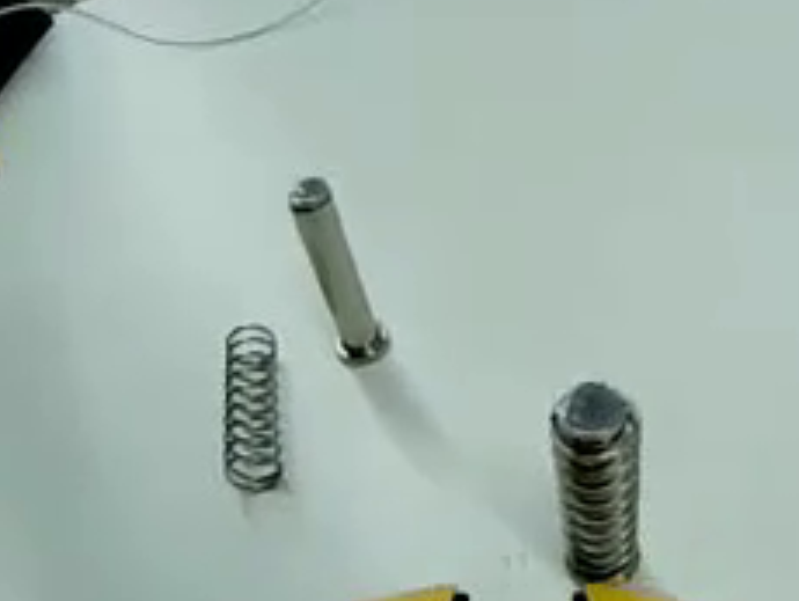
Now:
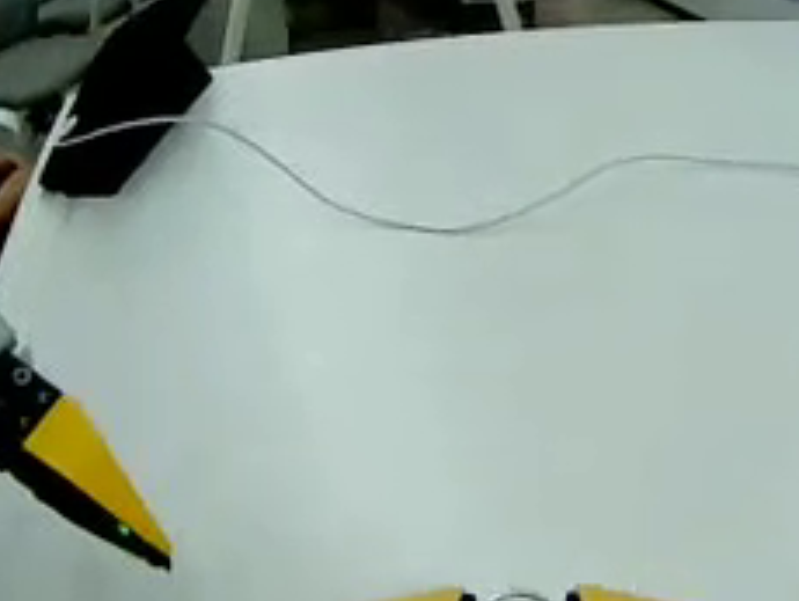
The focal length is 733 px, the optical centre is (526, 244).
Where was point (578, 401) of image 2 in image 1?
[385, 88]
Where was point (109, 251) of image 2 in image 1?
out of view
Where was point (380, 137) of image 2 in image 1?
[200, 0]
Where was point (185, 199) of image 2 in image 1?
[38, 92]
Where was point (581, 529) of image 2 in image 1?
[396, 161]
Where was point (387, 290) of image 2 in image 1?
[212, 78]
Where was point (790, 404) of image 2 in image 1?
[587, 46]
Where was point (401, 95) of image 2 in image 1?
out of view
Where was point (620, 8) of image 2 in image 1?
out of view
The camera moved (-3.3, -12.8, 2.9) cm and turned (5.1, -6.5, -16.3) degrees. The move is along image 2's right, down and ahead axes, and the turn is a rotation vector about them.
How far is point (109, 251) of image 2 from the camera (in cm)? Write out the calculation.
Match in image 1: out of view, so can't triangulate
Depth ≈ 40.6 cm
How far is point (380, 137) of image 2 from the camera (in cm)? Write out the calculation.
Match in image 1: (200, 0)
Lens distortion: too large to triangulate
Depth ≈ 55.1 cm
